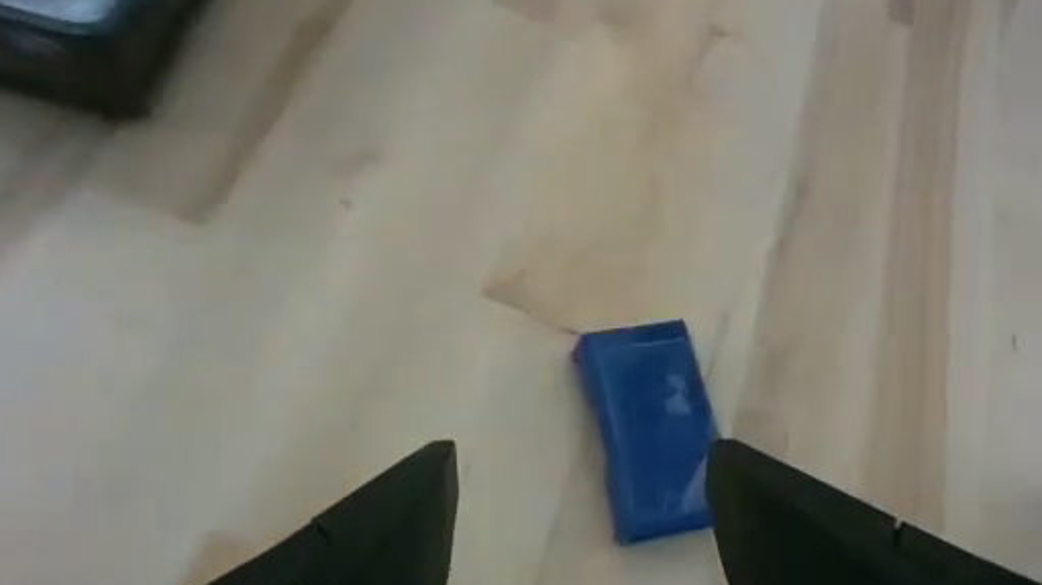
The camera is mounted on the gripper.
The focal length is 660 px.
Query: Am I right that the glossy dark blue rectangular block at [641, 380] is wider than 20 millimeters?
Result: Yes
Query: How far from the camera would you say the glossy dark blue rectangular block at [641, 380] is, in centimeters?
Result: About 19.8 centimeters
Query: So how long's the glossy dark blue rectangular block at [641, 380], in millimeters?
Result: About 61 millimeters
